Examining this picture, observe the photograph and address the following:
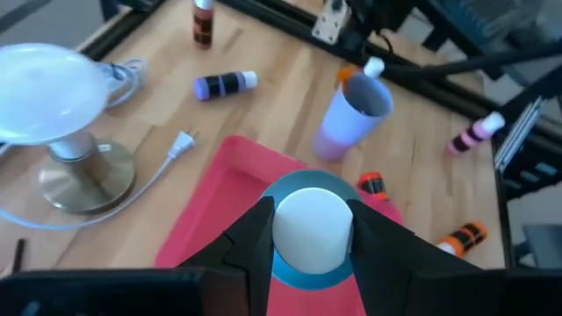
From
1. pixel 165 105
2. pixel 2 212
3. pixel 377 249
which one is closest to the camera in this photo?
pixel 377 249

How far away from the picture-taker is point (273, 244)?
93 mm

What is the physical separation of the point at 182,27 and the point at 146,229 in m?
0.371

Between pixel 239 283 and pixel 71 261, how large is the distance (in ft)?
1.138

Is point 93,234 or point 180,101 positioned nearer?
point 93,234

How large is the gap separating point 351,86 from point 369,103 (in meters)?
0.033

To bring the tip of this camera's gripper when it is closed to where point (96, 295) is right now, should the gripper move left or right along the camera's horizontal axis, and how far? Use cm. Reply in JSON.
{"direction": "left", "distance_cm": 3.4}

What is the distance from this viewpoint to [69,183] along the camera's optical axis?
32.6 centimetres

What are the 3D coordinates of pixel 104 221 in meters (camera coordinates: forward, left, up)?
(0.334, 0.212, -0.072)

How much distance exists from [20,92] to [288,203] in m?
0.231

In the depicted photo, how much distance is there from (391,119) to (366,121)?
224 millimetres

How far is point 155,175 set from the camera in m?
0.373

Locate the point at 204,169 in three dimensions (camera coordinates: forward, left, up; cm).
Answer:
(39.9, 11.1, -1.3)

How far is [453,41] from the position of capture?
2.360 ft

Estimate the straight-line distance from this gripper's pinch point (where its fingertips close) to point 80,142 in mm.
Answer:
260

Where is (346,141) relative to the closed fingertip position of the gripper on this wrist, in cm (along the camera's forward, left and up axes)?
(29.6, -7.9, 4.6)

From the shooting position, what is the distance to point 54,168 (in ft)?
1.081

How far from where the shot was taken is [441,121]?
0.589m

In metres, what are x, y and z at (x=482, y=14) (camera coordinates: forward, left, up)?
(0.671, -0.475, 0.349)

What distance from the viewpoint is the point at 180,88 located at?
45.3 centimetres

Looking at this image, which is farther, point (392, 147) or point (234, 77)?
point (392, 147)

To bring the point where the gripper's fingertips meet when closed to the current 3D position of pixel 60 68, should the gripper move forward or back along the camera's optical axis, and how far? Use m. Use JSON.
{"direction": "forward", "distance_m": 0.117}

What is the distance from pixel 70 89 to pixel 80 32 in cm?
168.8

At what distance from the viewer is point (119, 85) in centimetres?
39.4

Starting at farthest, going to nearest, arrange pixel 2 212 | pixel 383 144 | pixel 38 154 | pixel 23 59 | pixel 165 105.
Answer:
1. pixel 383 144
2. pixel 165 105
3. pixel 38 154
4. pixel 2 212
5. pixel 23 59

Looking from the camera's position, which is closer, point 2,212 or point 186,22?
point 2,212

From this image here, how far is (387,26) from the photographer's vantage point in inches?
20.79
